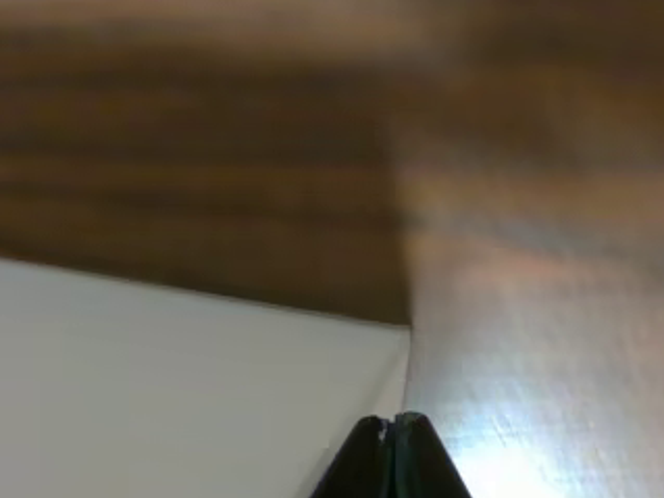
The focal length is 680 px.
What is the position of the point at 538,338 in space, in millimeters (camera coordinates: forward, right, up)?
(157, 49, -21)

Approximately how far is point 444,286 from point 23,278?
10.8cm

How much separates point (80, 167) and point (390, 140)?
0.084 meters

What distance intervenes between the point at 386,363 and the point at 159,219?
0.072m

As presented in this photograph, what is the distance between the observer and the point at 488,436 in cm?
16.3

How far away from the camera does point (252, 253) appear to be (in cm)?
17.4

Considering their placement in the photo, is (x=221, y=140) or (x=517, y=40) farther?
(x=221, y=140)

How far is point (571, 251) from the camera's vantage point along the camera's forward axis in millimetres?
152

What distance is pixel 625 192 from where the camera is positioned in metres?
0.147

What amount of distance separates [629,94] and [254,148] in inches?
3.53

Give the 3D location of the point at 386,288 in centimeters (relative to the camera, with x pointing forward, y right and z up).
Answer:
(16.5, 1.4, -1.0)

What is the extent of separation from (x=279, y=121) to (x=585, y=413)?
0.333 ft

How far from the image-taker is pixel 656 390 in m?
0.150

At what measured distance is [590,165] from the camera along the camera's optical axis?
14.8cm

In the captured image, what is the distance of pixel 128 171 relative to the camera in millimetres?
180

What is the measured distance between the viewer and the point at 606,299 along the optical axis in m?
0.151

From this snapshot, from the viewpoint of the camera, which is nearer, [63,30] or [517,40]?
[517,40]

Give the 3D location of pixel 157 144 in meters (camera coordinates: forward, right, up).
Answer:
(0.177, -0.044, 0.027)

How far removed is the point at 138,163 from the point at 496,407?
109 millimetres

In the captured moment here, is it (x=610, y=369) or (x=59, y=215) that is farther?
(x=59, y=215)

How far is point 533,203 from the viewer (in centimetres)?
15.3
